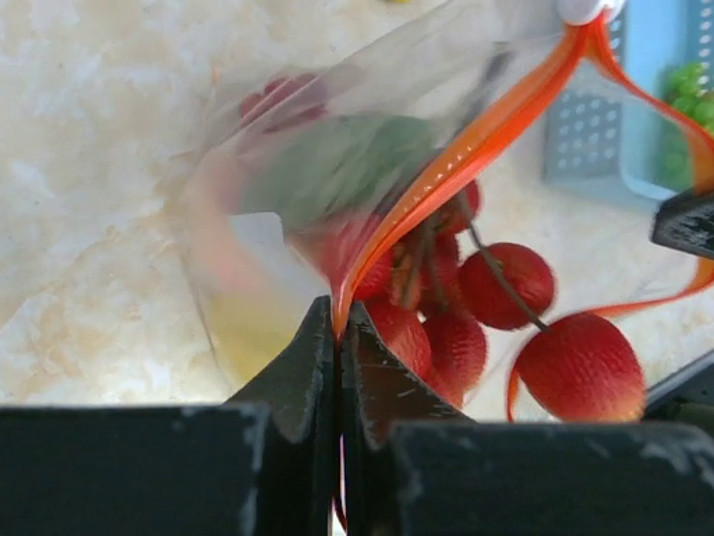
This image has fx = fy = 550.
[INFO] range to pixel (400, 376): 9.6 centimeters.
[INFO] pixel (140, 256) distance to camera: 32.3 centimeters.
[INFO] sensor-to-pixel (165, 81) distance: 33.0 centimeters.
[INFO] estimated depth of pixel (706, 422): 51.0 centimeters.
[INFO] pixel (91, 335) camera distance: 31.1 centimeters.
[INFO] depth of pixel (105, 342): 31.4 centimeters.
[INFO] Distance (pixel (165, 81), pixel (39, 374)): 18.8 centimeters.
